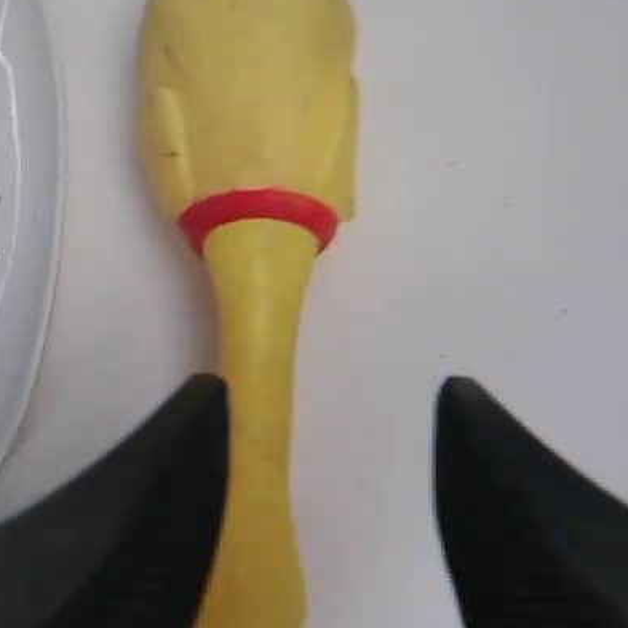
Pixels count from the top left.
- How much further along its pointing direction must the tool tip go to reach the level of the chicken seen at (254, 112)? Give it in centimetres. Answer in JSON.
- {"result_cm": 15.6}
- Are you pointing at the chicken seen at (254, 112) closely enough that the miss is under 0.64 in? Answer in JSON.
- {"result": false}
